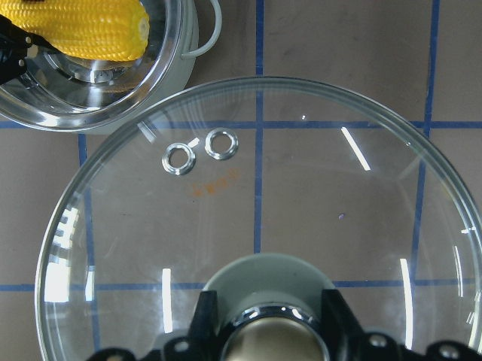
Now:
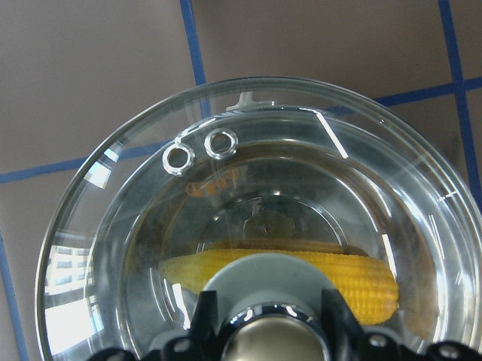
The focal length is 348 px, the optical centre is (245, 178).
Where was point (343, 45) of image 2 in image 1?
out of view
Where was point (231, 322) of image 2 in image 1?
moved
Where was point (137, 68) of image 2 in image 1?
out of view
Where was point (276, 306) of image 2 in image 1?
moved
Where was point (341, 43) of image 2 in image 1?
out of view
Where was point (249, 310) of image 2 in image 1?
moved
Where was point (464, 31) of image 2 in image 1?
out of view
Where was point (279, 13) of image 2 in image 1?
out of view
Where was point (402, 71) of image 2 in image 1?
out of view
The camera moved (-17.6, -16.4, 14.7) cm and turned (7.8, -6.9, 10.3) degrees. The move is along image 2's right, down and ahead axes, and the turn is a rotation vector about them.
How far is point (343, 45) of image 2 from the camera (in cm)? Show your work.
Same point in image 1: out of view, so can't triangulate
Depth by eye ≈ 33.2 cm
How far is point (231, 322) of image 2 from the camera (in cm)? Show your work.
Same point in image 1: it moved, so can't triangulate
Depth by eye ≈ 13.3 cm
